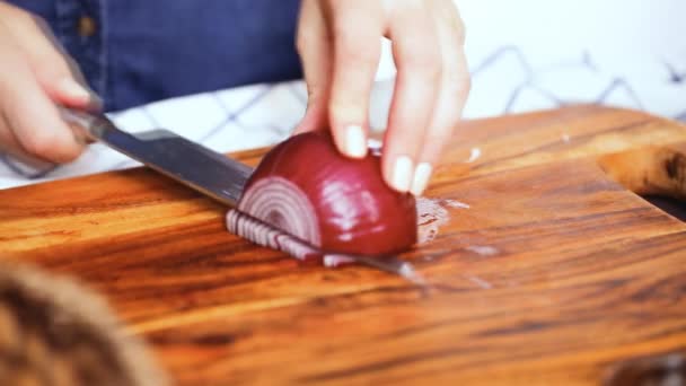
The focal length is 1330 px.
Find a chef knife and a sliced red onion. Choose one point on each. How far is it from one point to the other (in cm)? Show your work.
Chef knife: at (192, 168), depth ~ 61.5 cm
Sliced red onion: at (324, 203), depth ~ 54.4 cm
Gap across the image ~ 6.4 cm
Depth gap = 61.5 - 54.4 = 7.1 cm
Total distance = sqrt(gap across the image**2 + depth gap**2) = sqrt(6.4**2 + 7.1**2) = 9.6 cm
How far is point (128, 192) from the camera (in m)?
0.625
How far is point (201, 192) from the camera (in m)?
0.613
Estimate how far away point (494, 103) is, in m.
0.781
